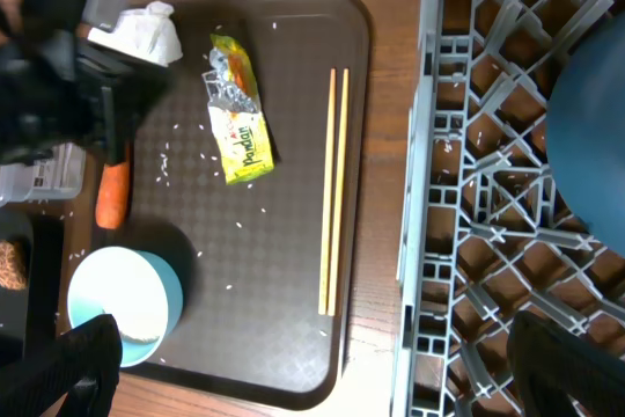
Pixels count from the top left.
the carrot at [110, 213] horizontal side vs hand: Left.
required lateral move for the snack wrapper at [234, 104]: Left.
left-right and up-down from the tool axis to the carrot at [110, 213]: Left 22.5 cm; down 10.3 cm.
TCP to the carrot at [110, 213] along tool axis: 29.0 cm.
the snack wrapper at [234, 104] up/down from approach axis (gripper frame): Up 0.7 cm.
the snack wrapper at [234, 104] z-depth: 38.1 cm.
